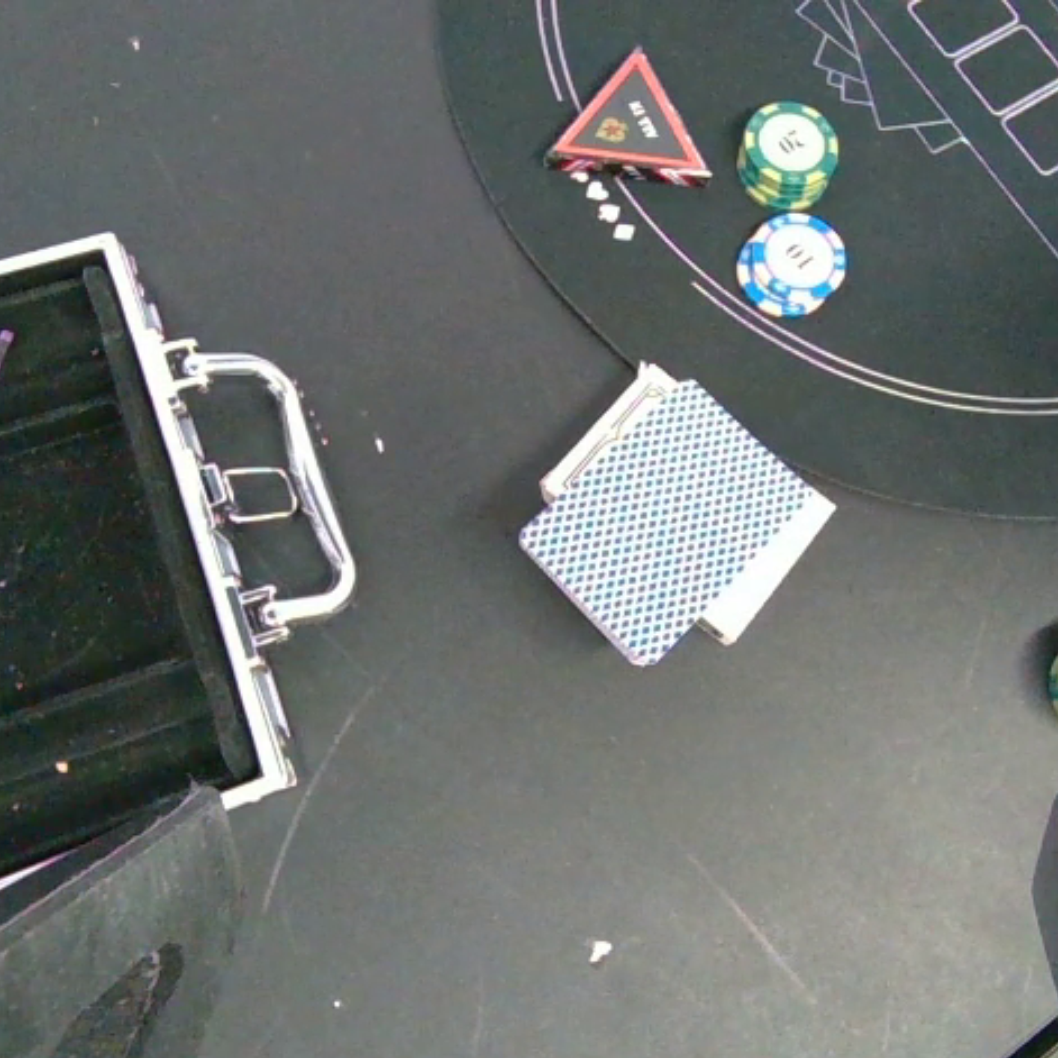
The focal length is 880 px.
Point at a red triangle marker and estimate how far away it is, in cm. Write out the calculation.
Pixel: (632, 133)
Edge pixels: (589, 103), (686, 186)
Apparent span = √((686 - 589)² + (186 - 103)²) = 128 px
Real span ≈ 5.3 cm
Distance = focal length × real span / apparent span = 880 × 5.3 / 128 = 36.4 cm
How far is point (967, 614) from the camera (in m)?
0.346
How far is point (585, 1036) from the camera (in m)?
0.299
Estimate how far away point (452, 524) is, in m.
0.333
